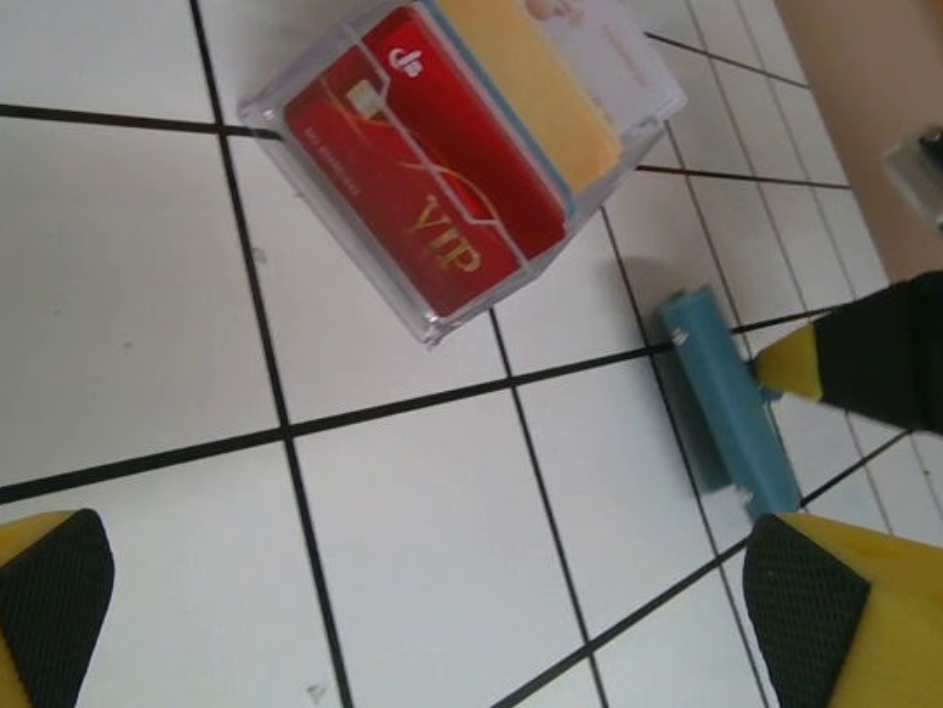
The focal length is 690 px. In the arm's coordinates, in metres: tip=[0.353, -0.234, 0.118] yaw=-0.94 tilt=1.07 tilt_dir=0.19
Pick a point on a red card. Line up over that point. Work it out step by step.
Red card: at (452, 250)
Spot straight below the gripper: (155, 580)
Offset right in the picture ≈ 0.072 m
Offset up in the picture ≈ 0.106 m
Picture right, in the arm's axes = (cos(yaw), sin(yaw)) = (cos(-0.94), sin(-0.94)) = (0.590, -0.808)
Picture up, in the arm's axes = (-sin(yaw), cos(yaw)) = (0.808, 0.590)
Move = offset right · picture right + offset up · picture up = 0.072 · (0.590, -0.808) + 0.106 · (0.808, 0.590) = (0.128, 0.004) m
Goal = tip + move = (0.353, -0.234) + (0.128, 0.004) = (0.481, -0.230) m
Length of the move = √(0.128² + 0.004²) = 0.128 m
Lined up before the move (within 0.02 m)? 0.128 ≥ 0.02, so no
